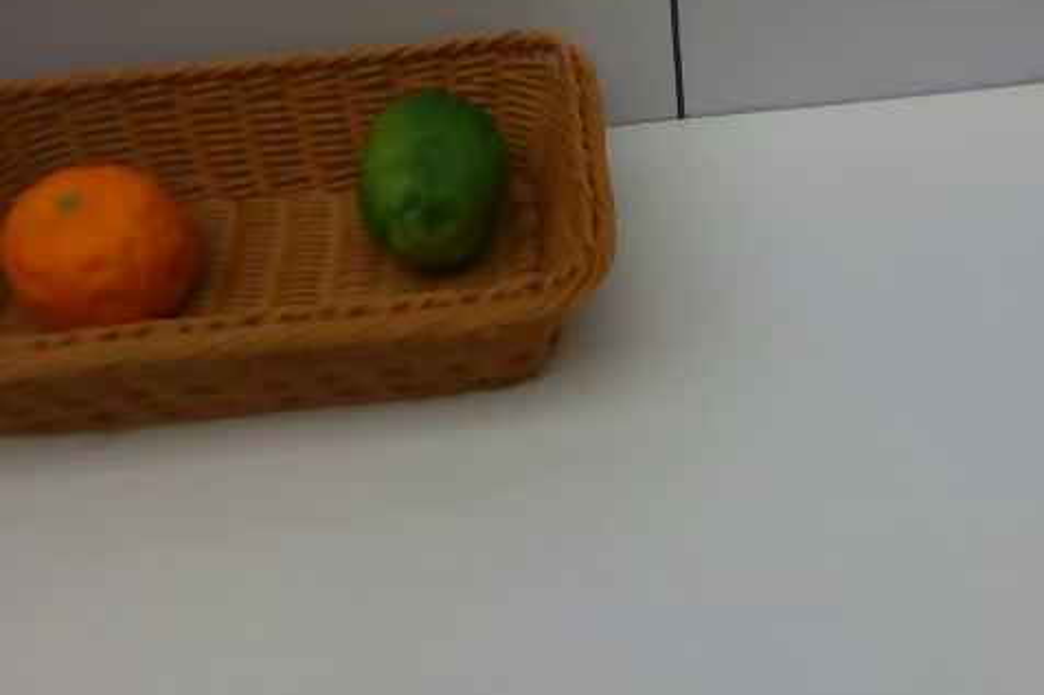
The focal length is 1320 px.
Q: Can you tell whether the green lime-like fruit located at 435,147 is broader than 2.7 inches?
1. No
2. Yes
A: 1
